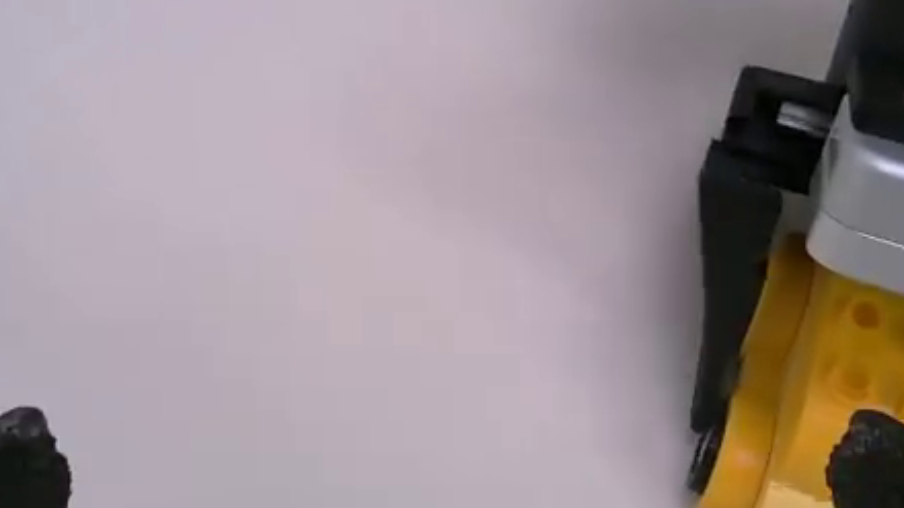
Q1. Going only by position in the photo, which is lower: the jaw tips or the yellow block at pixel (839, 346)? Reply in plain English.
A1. The jaw tips are lower in the photo.

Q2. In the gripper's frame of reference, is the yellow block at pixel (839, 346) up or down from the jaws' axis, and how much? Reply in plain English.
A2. The TCP, moving up or down in the tool frame to center on the yellow block at pixel (839, 346), needs to go 0.053 meters down.

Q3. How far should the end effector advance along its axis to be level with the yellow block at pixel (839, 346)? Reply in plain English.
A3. Projected onto the approach axis, the distance from the fingertips to the yellow block at pixel (839, 346) comes to 0.085 meters.

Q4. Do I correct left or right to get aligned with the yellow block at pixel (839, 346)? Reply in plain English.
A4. In the photo, the yellow block at pixel (839, 346) is found to the right of the gripper.

